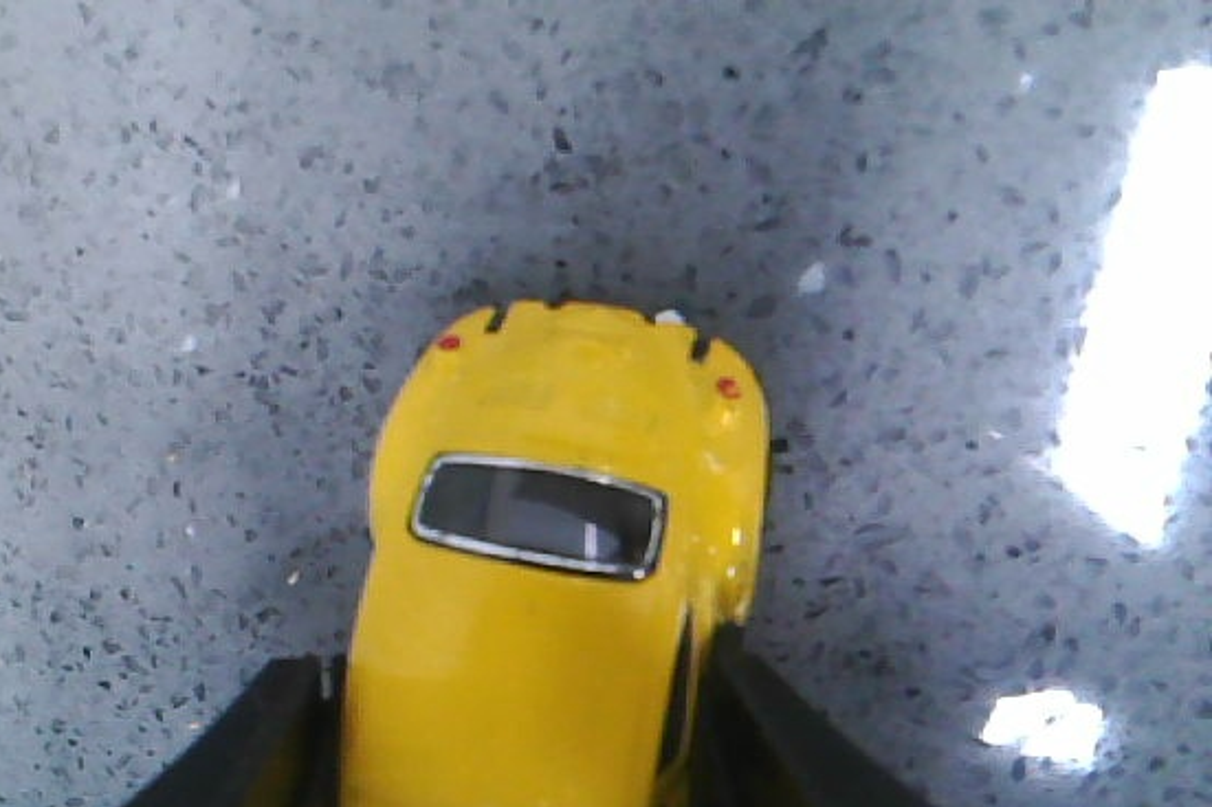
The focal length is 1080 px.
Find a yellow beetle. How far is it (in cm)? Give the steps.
Position in the image: (568, 478)
Endpoints: (351, 663), (691, 706)
Apparent size = √((691 - 351)² + (706 - 663)²) = 343 px
True size ≈ 3.6 cm
Distance from the camera = focal length · true size / apparent size = 1080 · 3.6 / 343 = 11.3 cm
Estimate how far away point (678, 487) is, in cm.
11.2
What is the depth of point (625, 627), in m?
0.107
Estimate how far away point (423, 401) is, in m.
0.121
